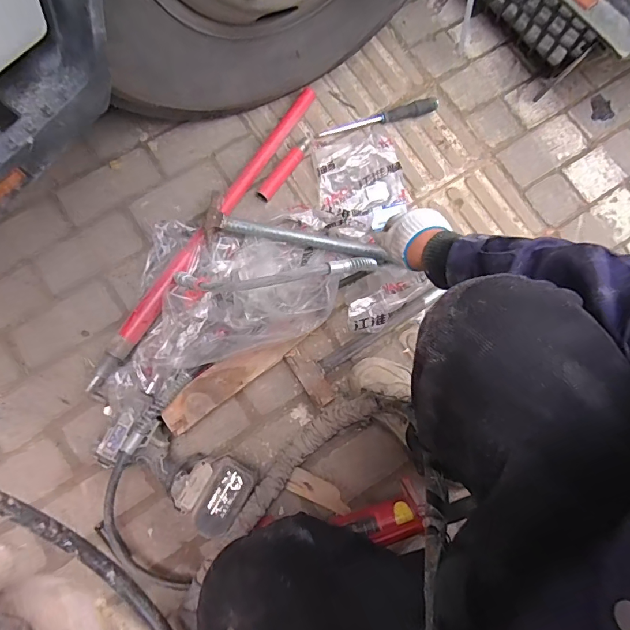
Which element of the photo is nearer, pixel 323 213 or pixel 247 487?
pixel 247 487

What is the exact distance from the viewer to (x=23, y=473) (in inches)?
28.36

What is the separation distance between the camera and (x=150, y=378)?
0.733 metres

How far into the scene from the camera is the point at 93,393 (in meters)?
0.747

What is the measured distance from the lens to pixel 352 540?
1.640 ft

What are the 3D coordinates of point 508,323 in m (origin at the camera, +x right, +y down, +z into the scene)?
(0.130, 0.006, 0.285)

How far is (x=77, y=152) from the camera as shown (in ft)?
2.829

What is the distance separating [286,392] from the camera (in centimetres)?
77.3

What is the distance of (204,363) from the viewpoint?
28.90 inches

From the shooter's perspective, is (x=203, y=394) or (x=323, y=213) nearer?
(x=203, y=394)

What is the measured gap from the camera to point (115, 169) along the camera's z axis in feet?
2.757

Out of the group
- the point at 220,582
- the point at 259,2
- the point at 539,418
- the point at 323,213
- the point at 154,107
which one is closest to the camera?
the point at 539,418

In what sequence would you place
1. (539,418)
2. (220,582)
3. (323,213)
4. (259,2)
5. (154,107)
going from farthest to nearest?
(323,213) → (154,107) → (259,2) → (220,582) → (539,418)

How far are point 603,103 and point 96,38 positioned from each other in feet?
3.279

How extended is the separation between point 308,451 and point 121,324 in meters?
0.411

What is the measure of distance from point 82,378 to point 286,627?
555 millimetres

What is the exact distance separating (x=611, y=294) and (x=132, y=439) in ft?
2.196

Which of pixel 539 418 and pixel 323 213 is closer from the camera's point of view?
pixel 539 418

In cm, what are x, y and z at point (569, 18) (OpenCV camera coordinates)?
(46.7, -54.5, 78.3)

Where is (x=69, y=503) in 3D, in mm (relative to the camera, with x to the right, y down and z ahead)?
(-416, 320, 723)

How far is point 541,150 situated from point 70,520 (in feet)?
3.705

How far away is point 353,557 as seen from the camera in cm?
48.3

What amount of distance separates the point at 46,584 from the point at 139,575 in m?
0.618
